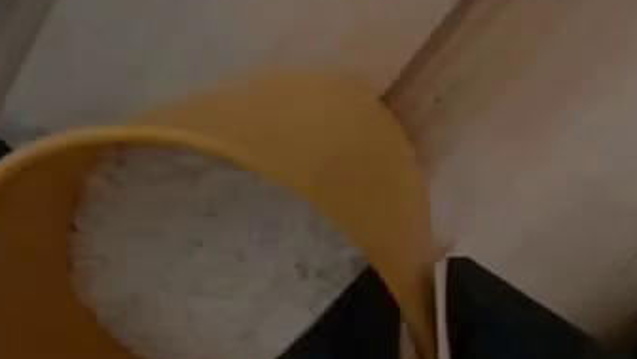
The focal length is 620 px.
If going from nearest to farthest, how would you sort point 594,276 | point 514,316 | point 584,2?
point 514,316 < point 584,2 < point 594,276

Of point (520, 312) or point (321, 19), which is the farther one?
point (321, 19)

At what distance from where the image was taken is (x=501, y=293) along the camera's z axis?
0.087m

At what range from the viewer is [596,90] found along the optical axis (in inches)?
6.43

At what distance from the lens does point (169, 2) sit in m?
0.179

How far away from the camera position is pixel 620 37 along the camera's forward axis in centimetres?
15.7

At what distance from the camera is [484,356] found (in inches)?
3.10

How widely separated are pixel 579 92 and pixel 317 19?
0.076m

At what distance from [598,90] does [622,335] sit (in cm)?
7.9

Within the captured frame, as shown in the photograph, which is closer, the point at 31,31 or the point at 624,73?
the point at 624,73

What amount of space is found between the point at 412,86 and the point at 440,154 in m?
0.022

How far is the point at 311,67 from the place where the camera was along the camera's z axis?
0.177 m

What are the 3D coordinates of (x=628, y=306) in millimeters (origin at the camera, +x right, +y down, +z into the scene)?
(96, 40, 182)

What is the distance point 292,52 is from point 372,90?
0.025 metres

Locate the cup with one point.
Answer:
[190, 283]

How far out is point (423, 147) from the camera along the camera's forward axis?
179 mm

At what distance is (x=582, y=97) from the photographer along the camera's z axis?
6.48 inches

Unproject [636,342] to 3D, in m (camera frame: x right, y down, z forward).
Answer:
(0.099, 0.051, 0.181)
